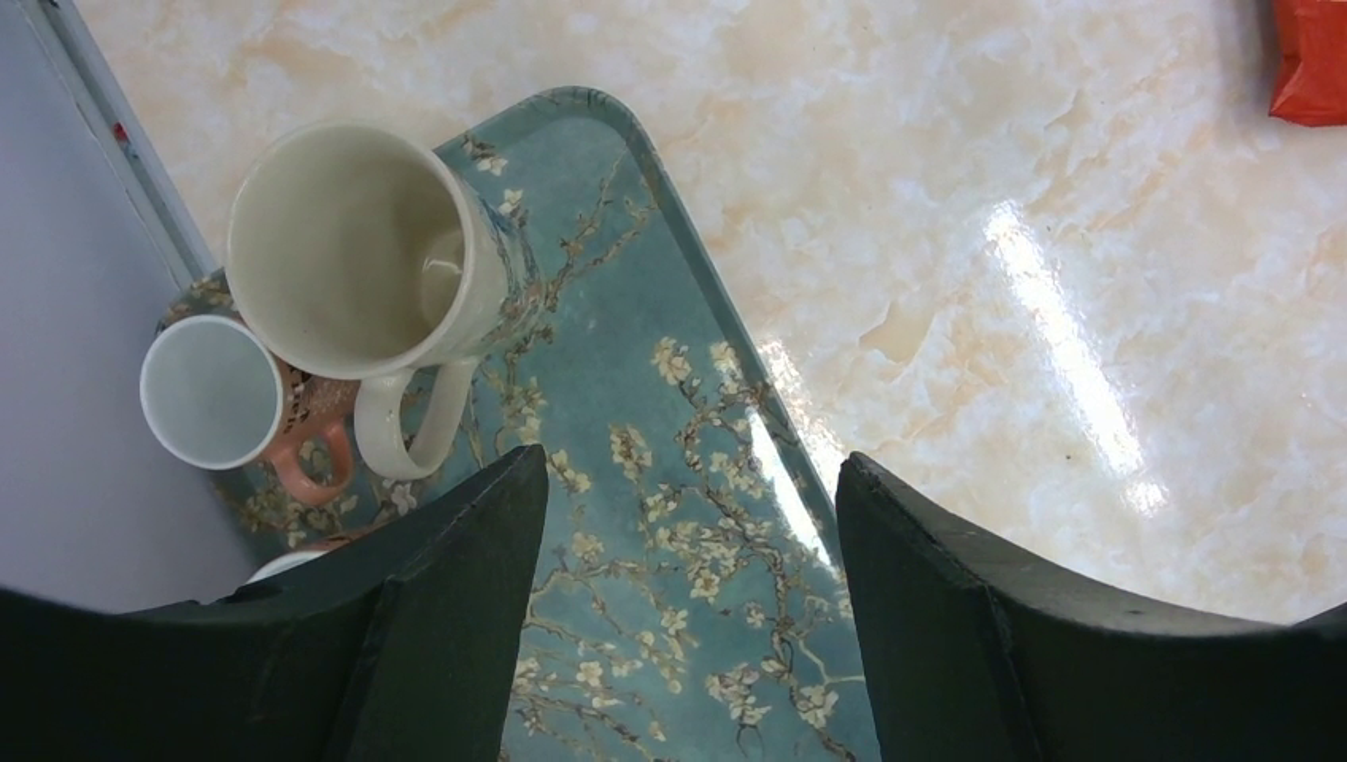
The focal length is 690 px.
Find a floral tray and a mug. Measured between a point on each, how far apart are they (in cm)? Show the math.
Floral tray: at (690, 658), depth ~ 38.5 cm
Mug: at (380, 269), depth ~ 33.4 cm
Difference across the image ~ 25.9 cm
Depth difference = 38.5 - 33.4 = 5.1 cm
Straight-line distance = sqrt(difference across the image**2 + depth difference**2) = sqrt(25.9**2 + 5.1**2) = 26.4 cm
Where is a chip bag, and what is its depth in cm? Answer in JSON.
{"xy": [1316, 96], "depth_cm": 33.3}
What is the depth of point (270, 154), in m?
0.24
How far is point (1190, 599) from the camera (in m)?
0.37
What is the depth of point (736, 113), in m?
0.37
